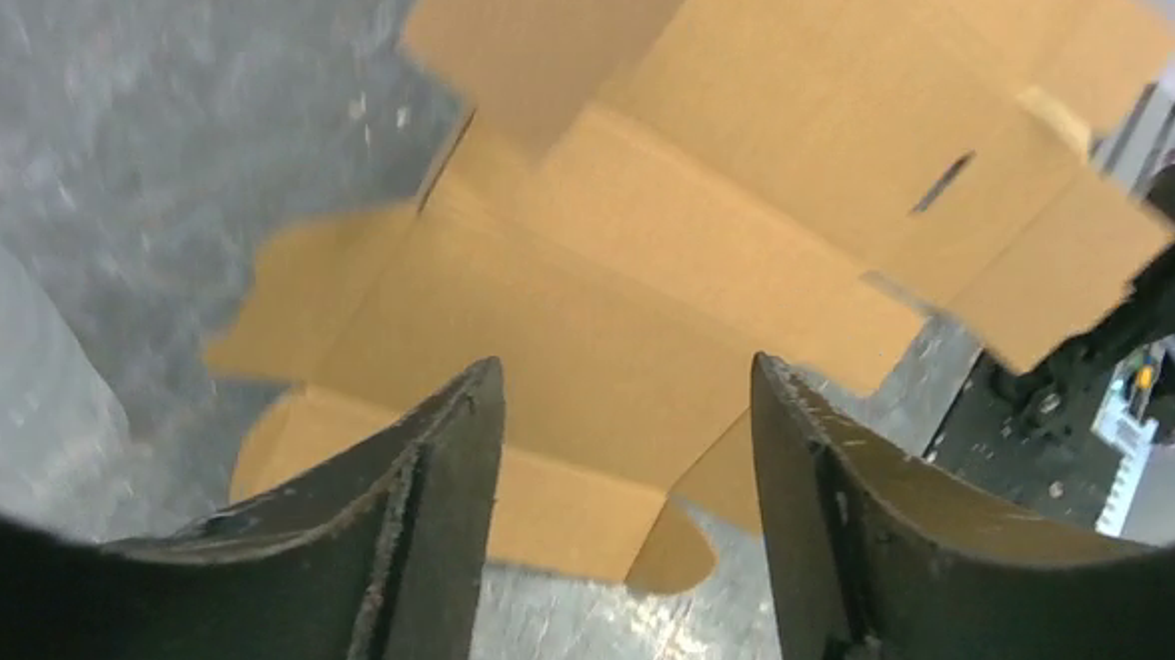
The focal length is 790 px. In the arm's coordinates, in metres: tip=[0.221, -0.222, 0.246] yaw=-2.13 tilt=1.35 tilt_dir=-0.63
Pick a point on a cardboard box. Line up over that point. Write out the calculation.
Cardboard box: pixel (780, 87)
Where the gripper would land: (472, 553)
Error right in the picture ≈ 0.064 m
Error up in the picture ≈ 0.119 m
Picture right, in the arm's axes = (cos(yaw), sin(yaw)) = (cos(-2.13), sin(-2.13)) = (-0.531, -0.848)
Picture up, in the arm's axes = (-sin(yaw), cos(yaw)) = (0.848, -0.531)
Move = error right × picture right + error up × picture up = 0.064 × (-0.531, -0.848) + 0.119 × (0.848, -0.531) = (0.067, -0.117) m
Goal = tip + move = (0.221, -0.222) + (0.067, -0.117) = (0.288, -0.339) m
Distance to move = √(0.067² + (-0.117)²) = 0.135 m
Already lined up (within 0.02 m)? 0.135 ≥ 0.02, so no
